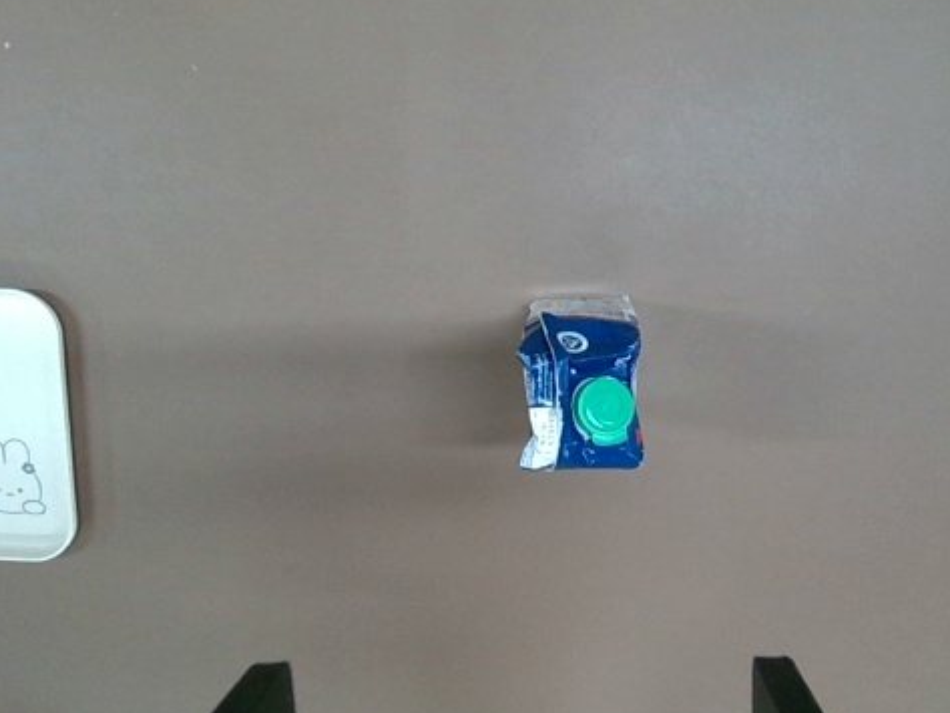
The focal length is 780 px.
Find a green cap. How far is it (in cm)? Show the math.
Pixel: (603, 400)
Edges: (603, 378), (603, 444)
Apparent size = 444 - 378 = 66 px
Real size ≈ 3.4 cm
Depth = focal length × real size / apparent size = 780 × 3.4 / 66 = 40.2 cm
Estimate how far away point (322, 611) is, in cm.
64.4
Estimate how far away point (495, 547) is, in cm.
63.1
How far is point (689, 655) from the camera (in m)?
0.649
